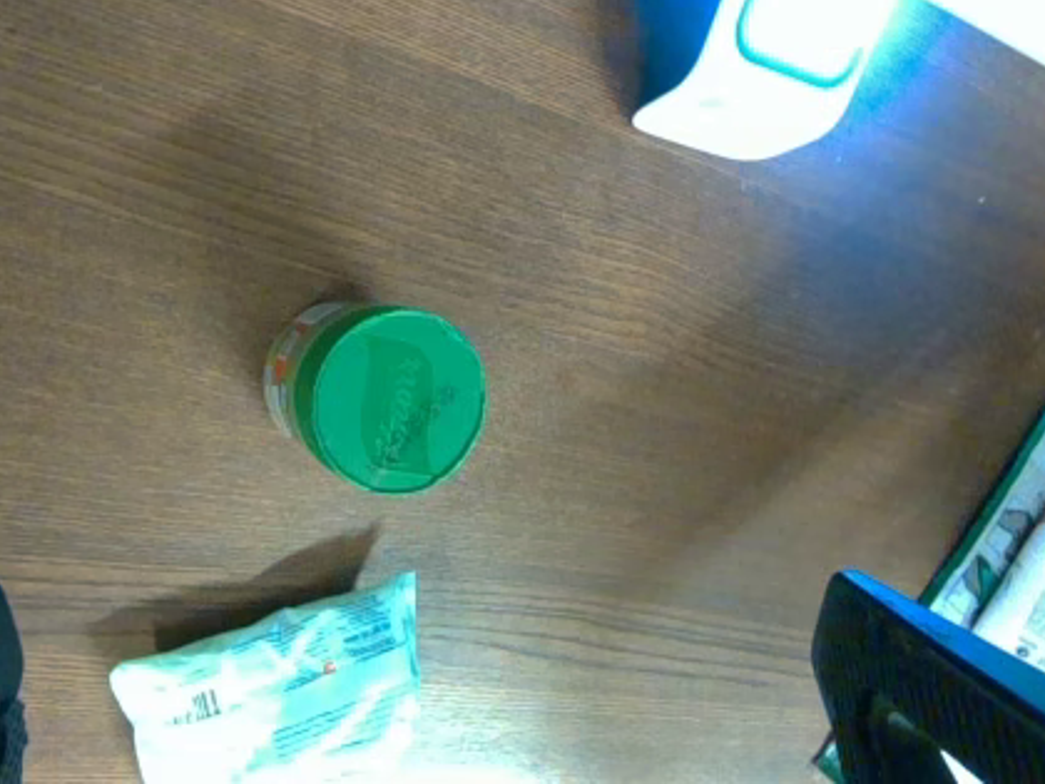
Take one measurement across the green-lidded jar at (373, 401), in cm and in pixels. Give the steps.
Real size ≈ 6.3 cm
Opposite edges: (367, 488), (381, 304)
Size in pixels = √((381 − 367)² + (488 − 304)²) = 185 px
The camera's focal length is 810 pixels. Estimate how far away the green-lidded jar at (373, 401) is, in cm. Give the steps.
Depth = focal length × real size ÷ size in pixels = 810 × 6.3 ÷ 185 = 27.6 cm
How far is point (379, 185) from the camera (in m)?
0.359
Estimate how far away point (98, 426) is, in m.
0.321
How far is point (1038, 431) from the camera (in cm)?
54.0
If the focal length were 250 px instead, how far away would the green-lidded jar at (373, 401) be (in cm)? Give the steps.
Depth = focal length × real size ÷ size in pixels = 250 × 6.3 ÷ 185 = 8.5 cm
